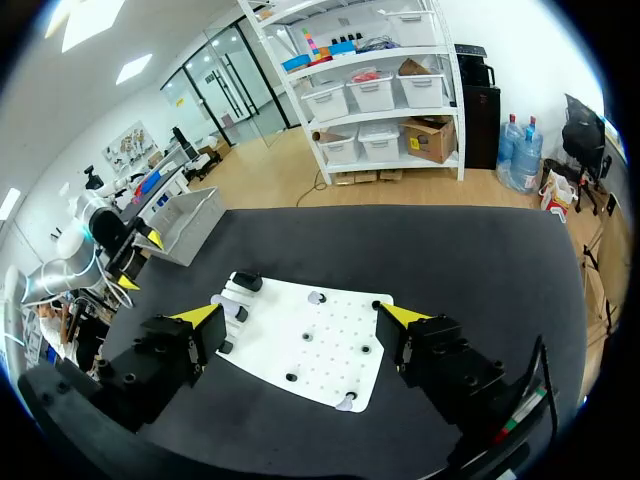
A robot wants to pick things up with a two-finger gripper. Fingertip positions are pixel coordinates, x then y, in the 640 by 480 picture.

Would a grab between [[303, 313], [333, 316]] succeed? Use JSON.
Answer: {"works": false, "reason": "misses"}

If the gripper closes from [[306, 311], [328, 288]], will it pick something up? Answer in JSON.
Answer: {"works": true}

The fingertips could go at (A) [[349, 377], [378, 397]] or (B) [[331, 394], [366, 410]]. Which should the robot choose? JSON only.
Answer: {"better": "B", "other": "misses"}

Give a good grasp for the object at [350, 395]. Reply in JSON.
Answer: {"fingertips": [[336, 395], [362, 409]]}

